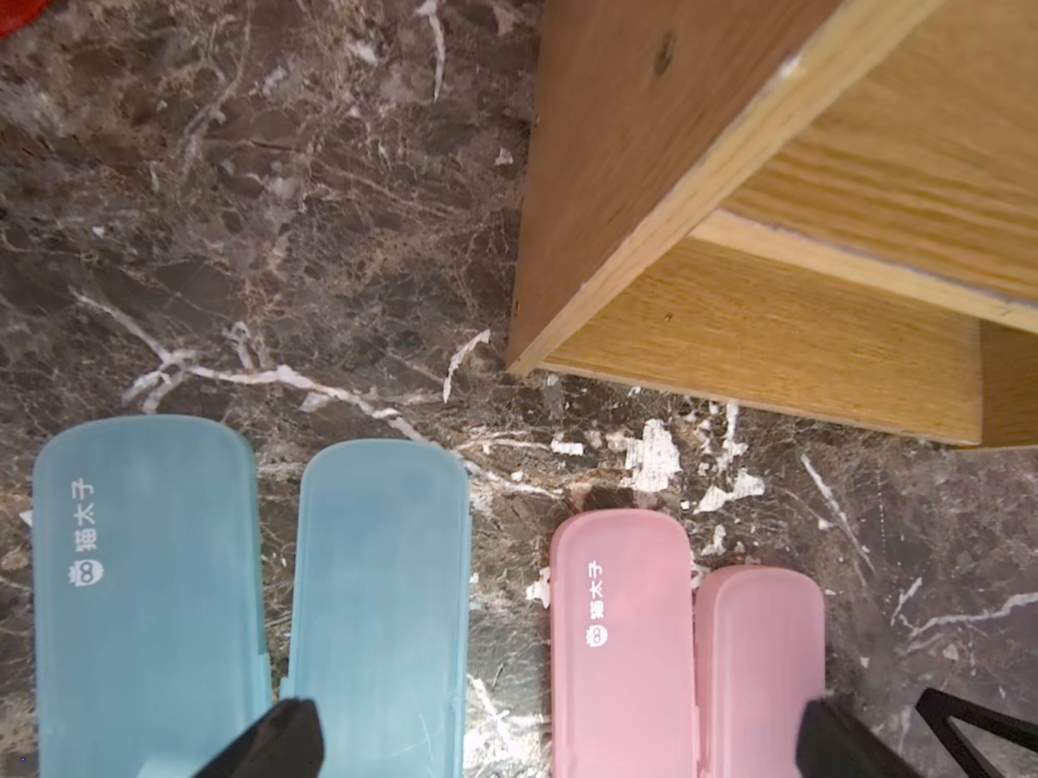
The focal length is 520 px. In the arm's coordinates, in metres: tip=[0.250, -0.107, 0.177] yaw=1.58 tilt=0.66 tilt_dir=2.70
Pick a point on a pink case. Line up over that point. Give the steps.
Pink case: pixel (622, 554)
Where the gripper would land: (449, 591)
Error right in the image ≈ 0.085 m
Error up in the image ≈ 0.013 m
Image right, in the arm's axes = (cos(yaw), sin(yaw)) = (cos(1.58), sin(1.58)) = (-0.009, 1.000)
Image up, in the arm's axes = (-sin(yaw), cos(yaw)) = (-1.000, -0.009)
Move = error right × image right + error up × image up = 0.085 × (-0.009, 1.000) + 0.013 × (-1.000, -0.009) = (-0.014, 0.085) m
Goal = tip + move = (0.250, -0.107) + (-0.014, 0.085) = (0.236, -0.022) m
Length of the move = √((-0.014)² + 0.085²) = 0.086 m
Lined up already (within 0.02 m)? 0.086 ≥ 0.02, so no
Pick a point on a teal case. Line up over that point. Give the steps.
Teal case: pixel (382, 599)
Where the gripper would land: (449, 591)
Error right in the image ≈ -0.030 m
Error up in the image ≈ -0.002 m
Image right, in the arm's axes = (cos(yaw), sin(yaw)) = (cos(1.58), sin(1.58)) = (-0.009, 1.000)
Image up, in the arm's axes = (-sin(yaw), cos(yaw)) = (-1.000, -0.009)
Move = error right × image right + error up × image up = -0.030 × (-0.009, 1.000) + (-0.002) × (-1.000, -0.009) = (0.002, -0.030) m
Goal = tip + move = (0.250, -0.107) + (0.002, -0.030) = (0.252, -0.137) m
Length of the move = √(0.002² + (-0.030)²) = 0.030 m
Lined up already (within 0.02 m)? 0.030 ≥ 0.02, so no
